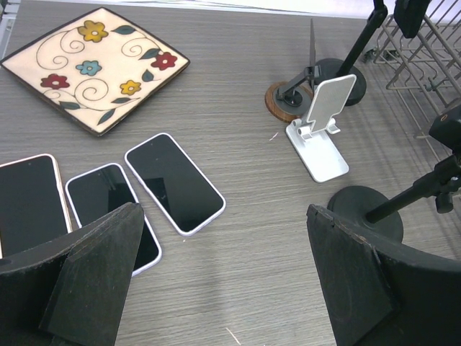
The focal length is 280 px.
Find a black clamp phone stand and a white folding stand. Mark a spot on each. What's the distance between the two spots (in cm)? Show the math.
Black clamp phone stand: at (361, 205), depth ≈ 40.7 cm
White folding stand: at (306, 132), depth ≈ 42.7 cm
Gap across the image ≈ 13.0 cm
Depth gap = 42.7 - 40.7 = 2.0 cm
Total distance = √(gap across the image² + depth gap²) = √(13.0² + 2.0²) = 13.2 cm
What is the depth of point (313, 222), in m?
0.138
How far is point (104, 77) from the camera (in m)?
0.451
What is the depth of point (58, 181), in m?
0.361
